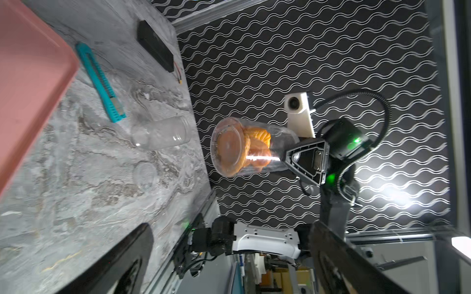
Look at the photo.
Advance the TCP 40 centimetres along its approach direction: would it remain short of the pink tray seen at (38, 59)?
No
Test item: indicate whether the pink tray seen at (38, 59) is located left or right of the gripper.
I'd say left.
